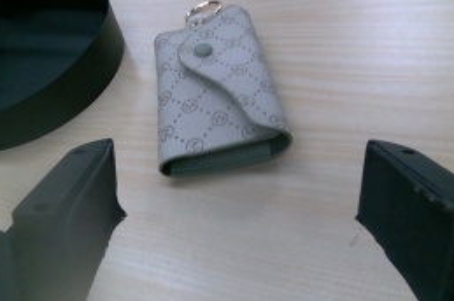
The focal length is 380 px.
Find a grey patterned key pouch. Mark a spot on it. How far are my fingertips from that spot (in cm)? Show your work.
Where the fingertips would meet: pixel (234, 161), depth ≈ 11.2 cm
Grey patterned key pouch: pixel (216, 91), depth ≈ 19.4 cm
Forward = object depth − fingertip depth = 19.4 − 11.2 = 8.2 cm
Right of the fingertips ≈ -0.3 cm
Down from the fingertips ≈ -3.1 cm
Distance = √(forward² + right² + down²) = √(8.2² + (-0.3)² + (-3.1)²) = 8.8 cm
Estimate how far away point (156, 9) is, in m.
0.296
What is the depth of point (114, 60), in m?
0.253
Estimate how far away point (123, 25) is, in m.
0.291
